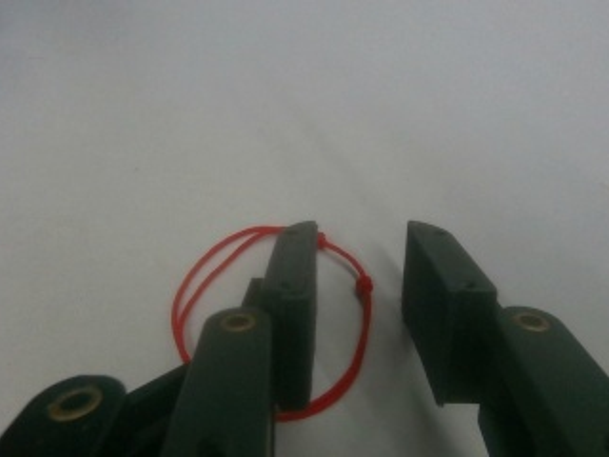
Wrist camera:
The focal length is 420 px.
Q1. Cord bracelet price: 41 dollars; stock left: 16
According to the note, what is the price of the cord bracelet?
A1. 41 dollars

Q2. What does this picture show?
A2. A dark two-fingered gripper is open over a thin red cord loop lying on a plain pale surface.

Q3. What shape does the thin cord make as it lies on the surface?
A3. It forms a rough circle.

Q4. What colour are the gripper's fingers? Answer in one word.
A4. Black

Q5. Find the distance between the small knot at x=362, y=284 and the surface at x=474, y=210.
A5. 4.4 cm

